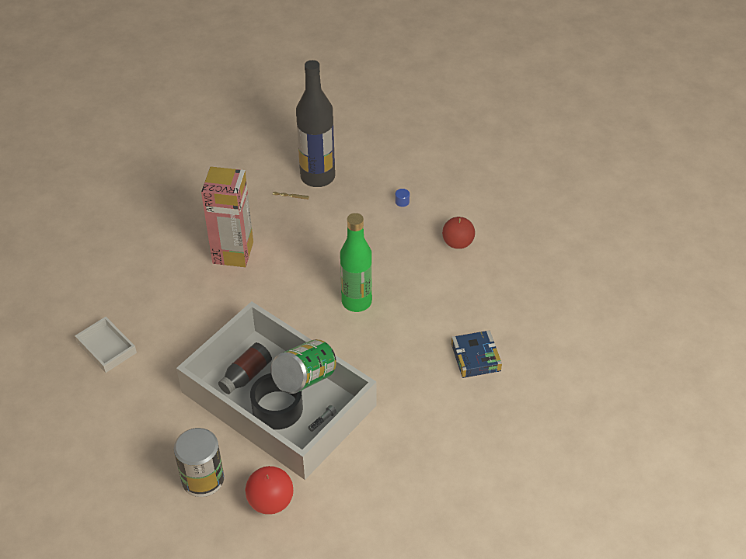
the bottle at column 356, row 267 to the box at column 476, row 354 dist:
0.9 feet.
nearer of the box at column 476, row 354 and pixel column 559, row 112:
The box at column 476, row 354.
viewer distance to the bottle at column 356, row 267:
7.1 feet.
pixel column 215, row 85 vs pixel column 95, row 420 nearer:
Pixel column 95, row 420.
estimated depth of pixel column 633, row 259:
7.7 feet.
